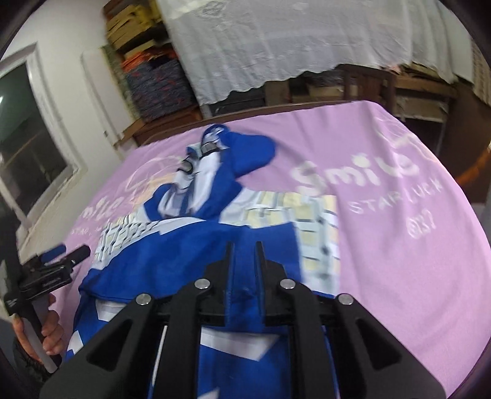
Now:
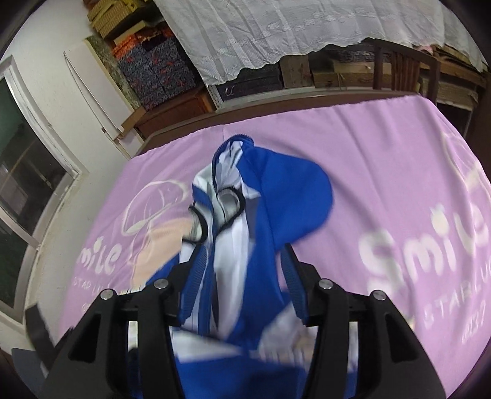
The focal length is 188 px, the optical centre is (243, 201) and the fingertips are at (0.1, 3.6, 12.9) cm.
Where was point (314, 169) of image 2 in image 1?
[265, 139]
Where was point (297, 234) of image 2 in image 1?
[250, 168]
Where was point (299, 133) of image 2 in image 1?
[262, 125]
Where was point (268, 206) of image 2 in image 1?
[233, 155]
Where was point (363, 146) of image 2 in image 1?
[305, 129]
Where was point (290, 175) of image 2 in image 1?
[250, 143]
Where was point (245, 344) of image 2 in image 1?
[209, 219]
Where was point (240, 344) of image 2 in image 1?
[205, 220]
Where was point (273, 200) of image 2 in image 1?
[237, 153]
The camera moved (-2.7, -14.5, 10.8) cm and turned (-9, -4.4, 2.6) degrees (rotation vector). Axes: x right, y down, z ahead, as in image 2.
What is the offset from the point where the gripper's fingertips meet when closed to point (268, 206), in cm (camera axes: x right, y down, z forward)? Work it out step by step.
In image 1: (233, 155)
Lens distortion: small
Corrected for the turn = (233, 155) rotated by (9, 4.4, -2.6) degrees = (244, 122)
Parallax in y = 122 - 206 = -84 px
Pixels from centre = 122 - 201 = -79 px
Depth = (focal length * move down - pixels from centre * move ahead) / parallax = (188 * (-14.5) - (-79) * 10.8) / (-84) = (-2726 - (-853.2)) / (-84) = -1872.8 / (-84) = 22.3 cm
Right of the camera = (x - centre x) * depth / focal length = (268 - 243) * 22.3 / 188 = 3.0 cm
Down from the camera = (y - centre y) * depth / focal length = (206 - 201) * 22.3 / 188 = 0.6 cm
Offset = (right, down, depth) - fingertips = (3.0, 0.6, 22.3) - (0.1, 3.6, 12.9) = (2.9, -3.0, 9.4) cm
Between the fingers? no
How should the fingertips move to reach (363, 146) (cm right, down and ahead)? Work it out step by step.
In image 1: (305, 129)
Lens distortion: large, but it has little effect on this depth
Corrected for the turn = (305, 129) rotated by (9, 4.4, -2.6) degrees = (323, 86)
Parallax in y = 86 - 146 = -60 px
Pixels from centre = 86 - 201 = -115 px
Depth = (focal length * move down - pixels from centre * move ahead) / parallax = (188 * (-14.5) - (-115) * 10.8) / (-60) = (-2726 - (-1242)) / (-60) = -1484 / (-60) = 24.7 cm
Right of the camera ≈ 19.2 cm
Down from the camera ≈ -8.7 cm
Offset = (right, down, depth) - fingertips = (19.2, -8.7, 24.7) - (0.1, 3.6, 12.9) = (19.1, -12.3, 11.8) cm
Between the fingers? no
